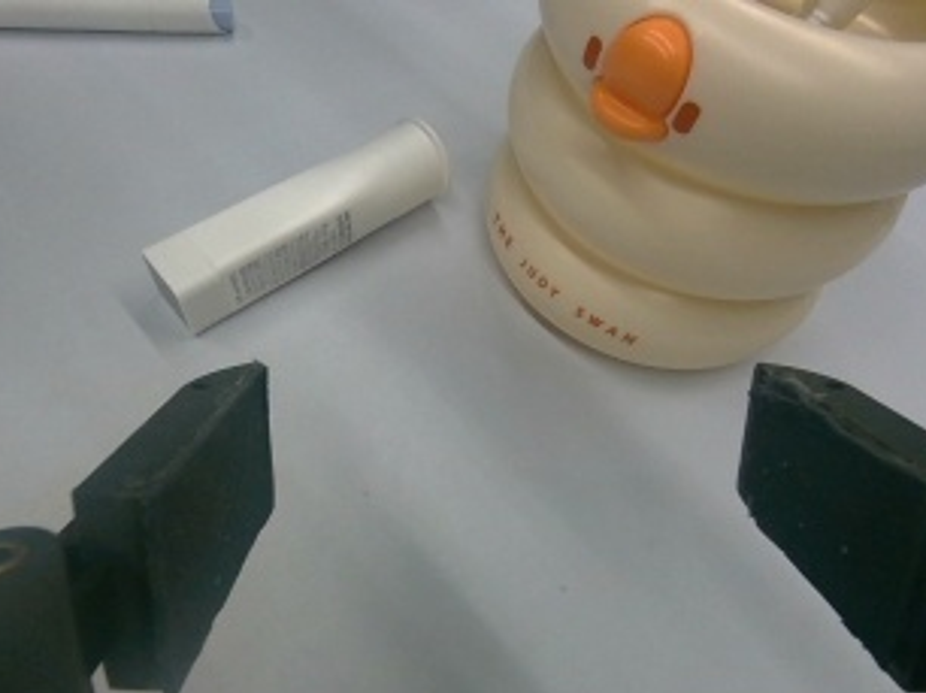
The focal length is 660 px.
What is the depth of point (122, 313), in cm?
17.6
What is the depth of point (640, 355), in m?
0.17
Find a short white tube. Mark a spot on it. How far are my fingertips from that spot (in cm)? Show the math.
Where the fingertips would meet: pixel (497, 412), depth: about 11.2 cm
Short white tube: pixel (222, 264), depth: about 16.4 cm
Ahead = object depth - fingertip depth = 16.4 - 11.2 = 5.2 cm
Right of the fingertips: about -6.5 cm
Down from the fingertips: about -3.3 cm
Total distance = sqrt(ahead^2 + right^2 + down^2) = sqrt(5.2^2 + (-6.5)^2 + (-3.3)^2) = 9.0 cm
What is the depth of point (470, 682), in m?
0.14
